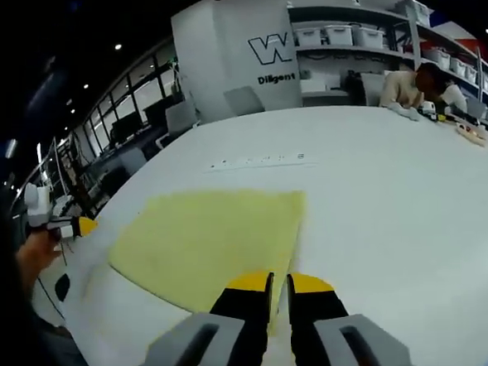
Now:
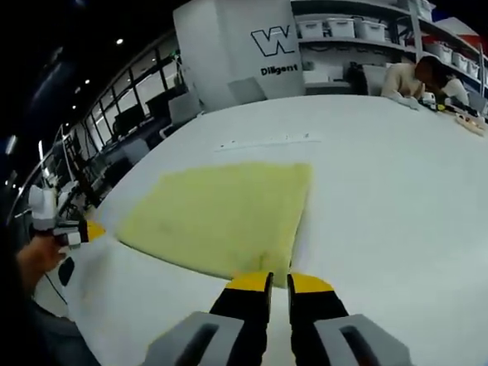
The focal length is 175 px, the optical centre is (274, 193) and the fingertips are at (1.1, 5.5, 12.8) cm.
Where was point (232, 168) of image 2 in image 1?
[222, 195]
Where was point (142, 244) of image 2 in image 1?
[132, 272]
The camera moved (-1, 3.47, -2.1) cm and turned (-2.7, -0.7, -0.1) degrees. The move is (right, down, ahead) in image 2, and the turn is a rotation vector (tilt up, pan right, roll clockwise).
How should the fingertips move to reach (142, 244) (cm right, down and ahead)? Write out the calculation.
In image 1: (132, 272)
Lens distortion: too large to triangulate
Estimated depth ~ 22.4 cm
Right of the camera ~ -22.2 cm
Down from the camera ~ 8.6 cm
Offset = (right, down, depth) - fingertips = (-22.2, 8.6, 22.4) - (1.1, 5.5, 12.8) = (-23.3, 3.1, 9.6) cm
Between the fingers? no
